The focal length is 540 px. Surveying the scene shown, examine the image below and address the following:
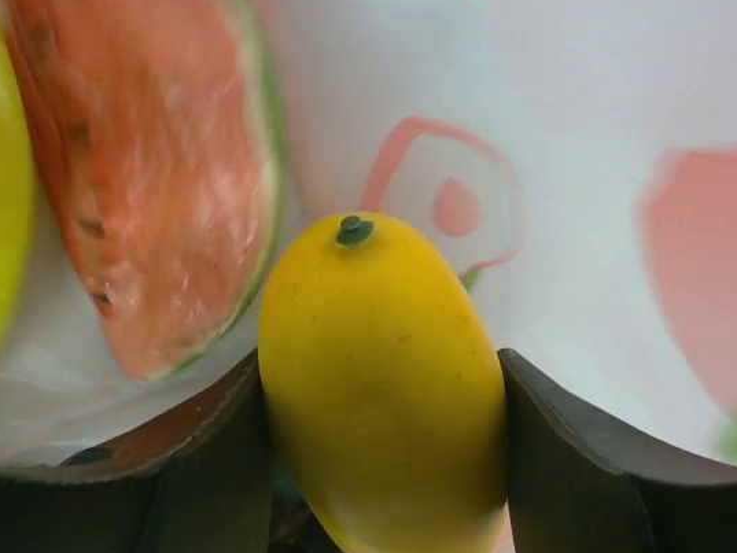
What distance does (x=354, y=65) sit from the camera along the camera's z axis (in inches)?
7.13

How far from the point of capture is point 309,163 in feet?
0.58

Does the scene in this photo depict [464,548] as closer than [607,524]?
No

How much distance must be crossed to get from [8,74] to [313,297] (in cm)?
7.9

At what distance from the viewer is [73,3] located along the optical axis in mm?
132

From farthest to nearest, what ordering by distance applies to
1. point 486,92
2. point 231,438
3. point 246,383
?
point 486,92
point 246,383
point 231,438

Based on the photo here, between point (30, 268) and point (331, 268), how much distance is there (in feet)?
0.29

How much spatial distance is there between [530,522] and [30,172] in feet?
0.42

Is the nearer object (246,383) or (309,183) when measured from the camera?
(246,383)

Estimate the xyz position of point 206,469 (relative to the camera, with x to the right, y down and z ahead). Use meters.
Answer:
(-0.025, 0.029, 0.082)

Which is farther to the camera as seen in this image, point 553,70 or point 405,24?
point 553,70

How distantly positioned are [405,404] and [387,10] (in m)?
0.14

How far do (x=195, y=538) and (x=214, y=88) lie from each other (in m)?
0.11

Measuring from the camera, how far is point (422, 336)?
0.10m

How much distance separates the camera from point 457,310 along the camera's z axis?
0.11 metres

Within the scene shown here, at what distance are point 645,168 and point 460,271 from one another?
0.12m

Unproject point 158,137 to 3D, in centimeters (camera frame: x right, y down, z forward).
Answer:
(-5.4, -3.6, 14.2)

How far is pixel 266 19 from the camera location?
0.17m

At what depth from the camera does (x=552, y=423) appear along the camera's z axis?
0.09m

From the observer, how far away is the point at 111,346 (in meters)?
0.15

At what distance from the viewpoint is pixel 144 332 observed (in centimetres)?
14.9

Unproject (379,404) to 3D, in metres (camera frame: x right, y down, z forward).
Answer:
(0.002, 0.024, 0.101)

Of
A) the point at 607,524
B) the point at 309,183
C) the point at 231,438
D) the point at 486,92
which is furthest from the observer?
the point at 486,92
